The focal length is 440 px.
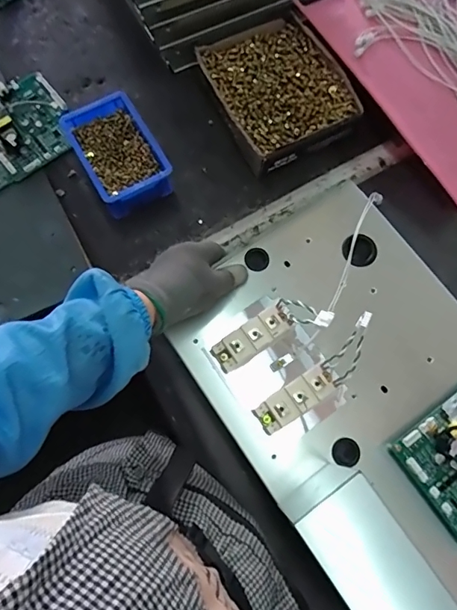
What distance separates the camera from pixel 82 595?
0.192 meters

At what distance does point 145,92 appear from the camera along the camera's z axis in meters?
0.667

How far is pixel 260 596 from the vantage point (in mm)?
360

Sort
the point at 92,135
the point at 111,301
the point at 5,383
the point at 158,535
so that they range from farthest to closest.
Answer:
1. the point at 92,135
2. the point at 111,301
3. the point at 5,383
4. the point at 158,535

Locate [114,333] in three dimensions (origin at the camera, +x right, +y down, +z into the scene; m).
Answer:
(-0.100, 0.025, 0.386)

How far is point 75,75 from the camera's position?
2.195ft

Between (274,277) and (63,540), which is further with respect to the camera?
(274,277)

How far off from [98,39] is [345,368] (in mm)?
640

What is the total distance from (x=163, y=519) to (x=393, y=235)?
0.407m

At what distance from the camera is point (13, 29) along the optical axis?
0.693 m

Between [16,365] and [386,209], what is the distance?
50.9 centimetres

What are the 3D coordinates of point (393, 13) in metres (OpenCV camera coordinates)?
(0.249, -0.440, 0.655)

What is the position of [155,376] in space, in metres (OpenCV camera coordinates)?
(-0.089, 0.087, 0.537)

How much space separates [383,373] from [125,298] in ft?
0.976

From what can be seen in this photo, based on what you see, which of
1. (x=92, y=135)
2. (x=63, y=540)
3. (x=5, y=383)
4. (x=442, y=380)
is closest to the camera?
(x=63, y=540)

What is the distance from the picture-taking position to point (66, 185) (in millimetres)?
609

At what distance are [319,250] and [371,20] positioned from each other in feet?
1.324

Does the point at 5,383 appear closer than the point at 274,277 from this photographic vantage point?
Yes

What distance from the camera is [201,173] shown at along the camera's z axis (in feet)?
2.047

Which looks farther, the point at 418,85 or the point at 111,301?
the point at 418,85

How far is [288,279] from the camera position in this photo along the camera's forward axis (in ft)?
1.709

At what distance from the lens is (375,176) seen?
0.637 metres

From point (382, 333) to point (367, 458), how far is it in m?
0.142
